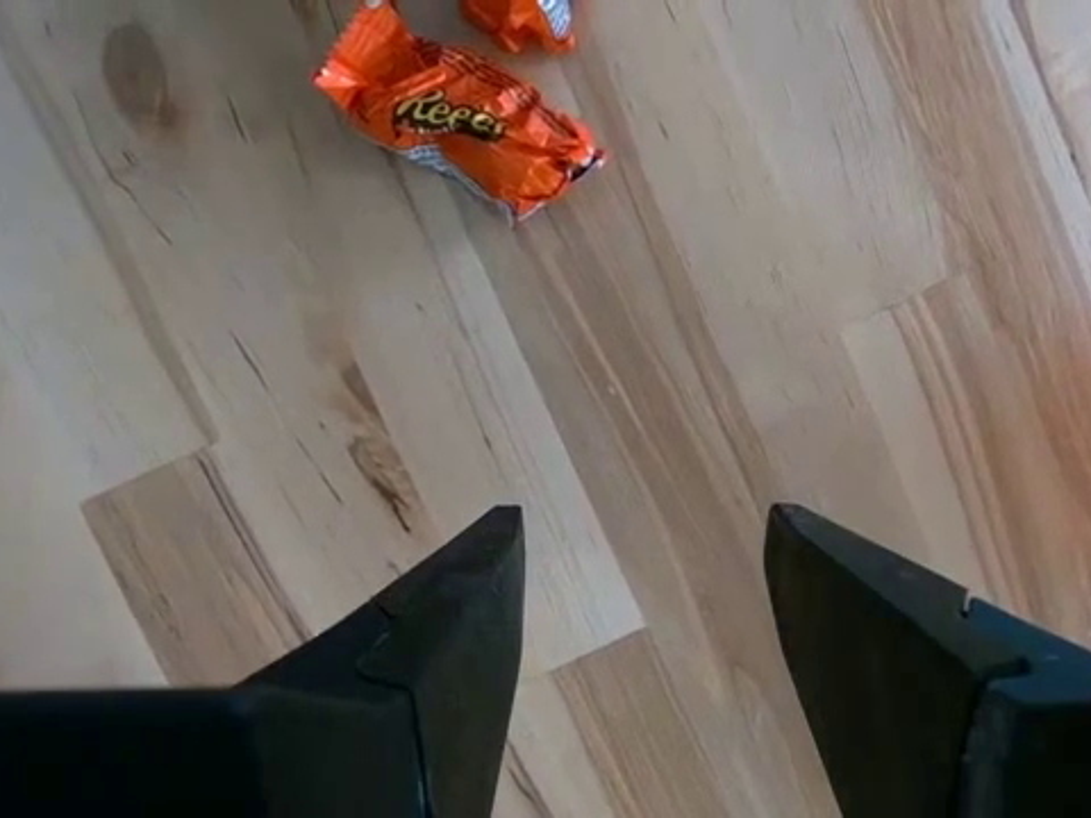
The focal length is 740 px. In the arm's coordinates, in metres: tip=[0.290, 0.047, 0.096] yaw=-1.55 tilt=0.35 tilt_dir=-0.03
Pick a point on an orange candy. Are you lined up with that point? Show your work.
Orange candy: pixel (444, 110)
Going straight down, the gripper lands at: (617, 467)
Offset right in the image ≈ -0.047 m
Offset up in the image ≈ 0.095 m
Image right, in the arm's axes = (cos(yaw), sin(yaw)) = (cos(-1.55), sin(-1.55)) = (0.021, -1.000)
Image up, in the arm's axes = (-sin(yaw), cos(yaw)) = (1.000, 0.021)
Move = offset right · image right + offset up · image up = -0.047 · (0.021, -1.000) + 0.095 · (1.000, 0.021) = (0.094, 0.049) m
New position = tip + move = (0.290, 0.047) + (0.094, 0.049) = (0.384, 0.096) m
Distance to move = √(0.094² + 0.049²) = 0.106 m
Lined up (within 0.02 m)? 0.106 ≥ 0.02, so no
